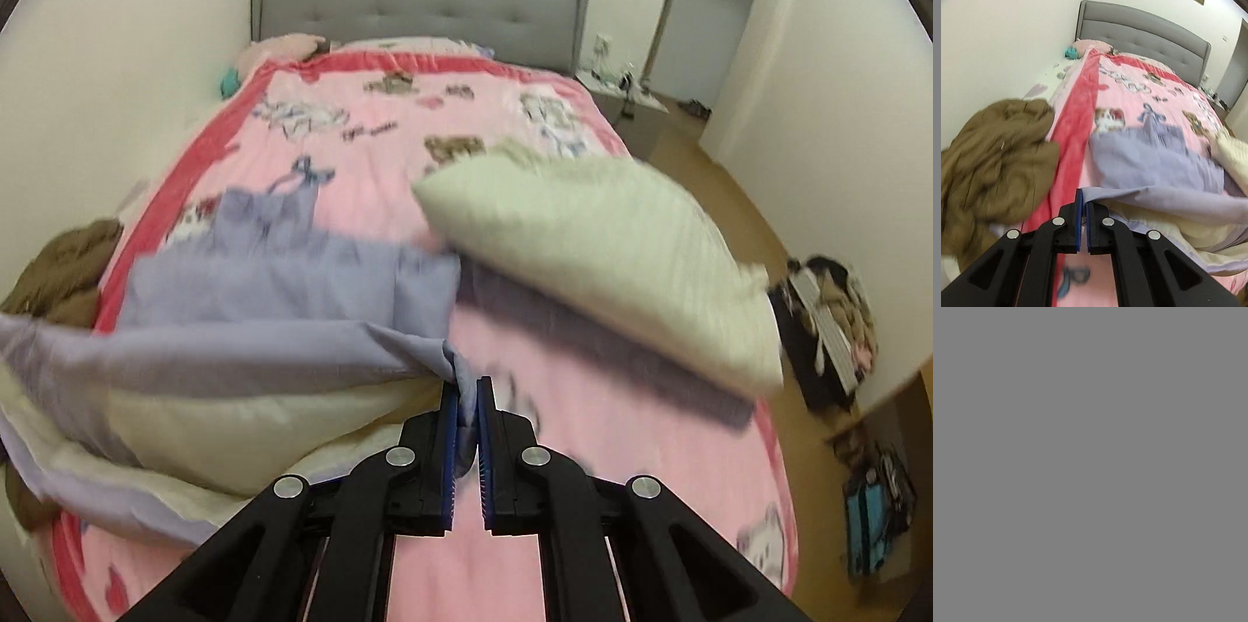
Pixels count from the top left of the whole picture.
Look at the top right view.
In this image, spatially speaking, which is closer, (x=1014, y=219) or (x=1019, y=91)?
(x=1014, y=219)

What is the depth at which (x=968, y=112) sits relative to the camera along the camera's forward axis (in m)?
0.310

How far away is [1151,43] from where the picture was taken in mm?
1152

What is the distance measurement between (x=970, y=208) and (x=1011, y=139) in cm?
18.1

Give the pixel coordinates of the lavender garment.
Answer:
(1153, 160)

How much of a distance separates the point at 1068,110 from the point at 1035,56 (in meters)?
0.445

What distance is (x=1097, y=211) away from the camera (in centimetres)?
9.2

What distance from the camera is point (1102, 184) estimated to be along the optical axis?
1.084 feet

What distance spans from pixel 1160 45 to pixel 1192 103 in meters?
0.855

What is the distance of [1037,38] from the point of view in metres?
0.560

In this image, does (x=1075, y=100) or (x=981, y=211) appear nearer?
(x=981, y=211)

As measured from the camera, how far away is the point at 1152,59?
1.248m

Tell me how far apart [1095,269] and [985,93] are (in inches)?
24.17

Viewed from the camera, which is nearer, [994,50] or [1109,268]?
[1109,268]

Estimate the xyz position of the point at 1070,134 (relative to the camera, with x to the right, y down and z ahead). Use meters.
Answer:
(-0.077, -0.061, 0.466)

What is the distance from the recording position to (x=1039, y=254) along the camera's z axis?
5.0 cm

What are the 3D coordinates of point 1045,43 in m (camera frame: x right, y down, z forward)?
(-0.291, -0.698, 0.677)

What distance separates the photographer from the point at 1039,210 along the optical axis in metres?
0.307
